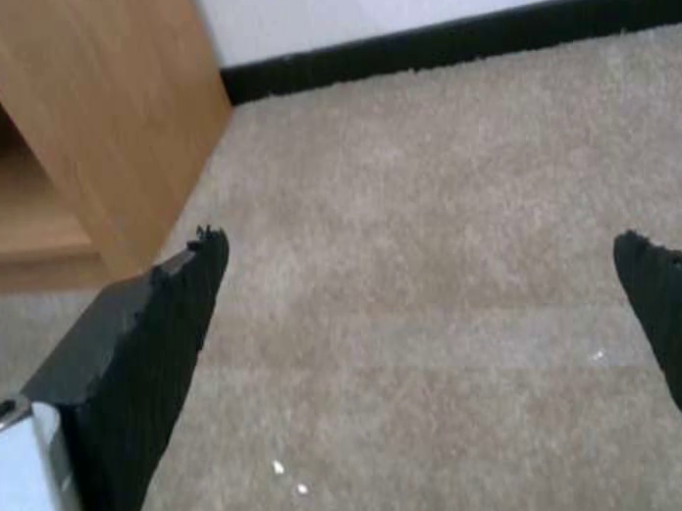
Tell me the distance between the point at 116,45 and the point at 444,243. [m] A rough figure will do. 0.43 m
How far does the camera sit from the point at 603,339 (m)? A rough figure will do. 0.37 m
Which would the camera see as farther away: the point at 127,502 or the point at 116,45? the point at 116,45
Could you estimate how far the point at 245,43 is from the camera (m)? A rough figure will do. 0.76 m
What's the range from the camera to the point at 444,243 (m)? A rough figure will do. 0.49 m
